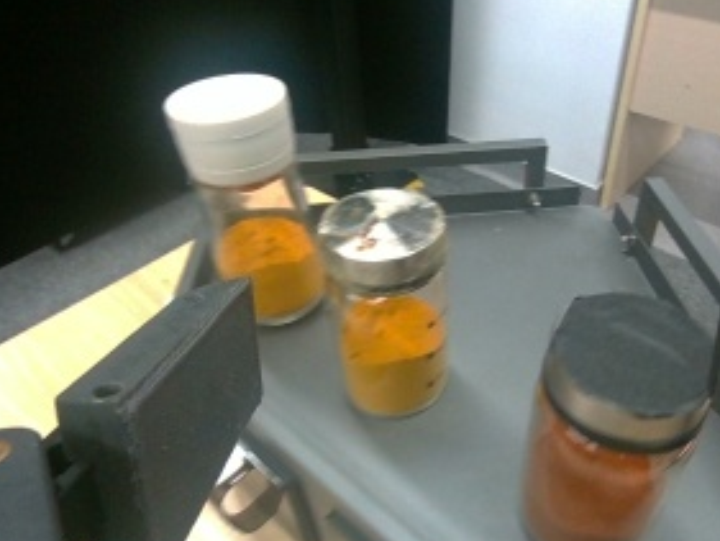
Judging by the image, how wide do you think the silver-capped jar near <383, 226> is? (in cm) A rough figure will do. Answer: approximately 5 cm
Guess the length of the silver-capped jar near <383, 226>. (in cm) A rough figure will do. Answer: approximately 12 cm
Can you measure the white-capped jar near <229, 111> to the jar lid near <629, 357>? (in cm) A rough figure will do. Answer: approximately 20 cm
